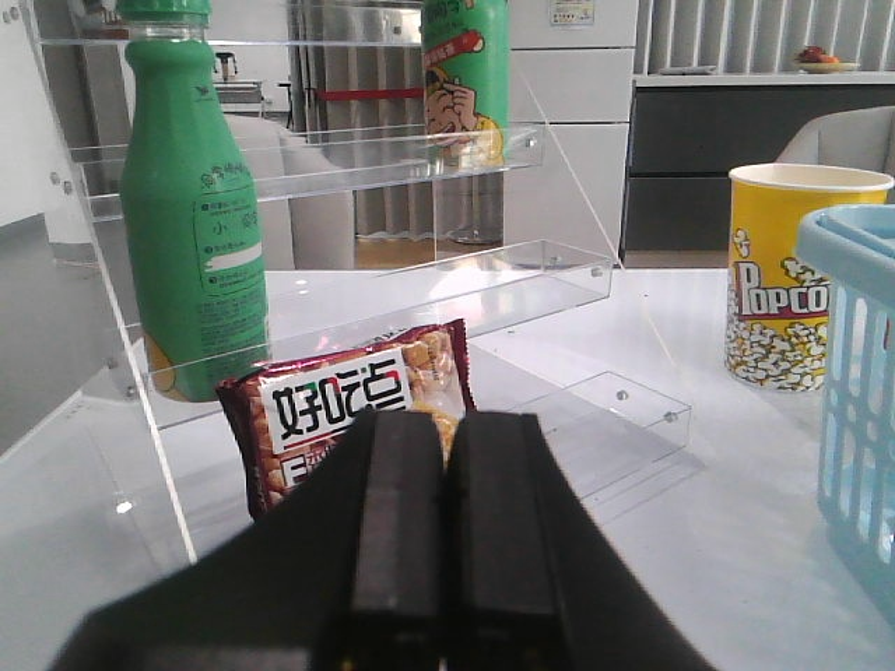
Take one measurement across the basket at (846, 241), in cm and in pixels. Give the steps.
Real span ≈ 19.9 cm
Edge pixels: (845, 206), (845, 562)
Apparent span = 562 − 206 = 356 px
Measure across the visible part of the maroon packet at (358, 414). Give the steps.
Real span ≈ 13.2 cm
Edge pixels: (240, 447), (468, 384)
Apparent span = √((468 − 240)² + (447 − 384)²) = 237 px
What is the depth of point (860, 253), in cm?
31.2
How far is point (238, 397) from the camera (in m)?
0.327
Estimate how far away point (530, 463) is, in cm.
9.8
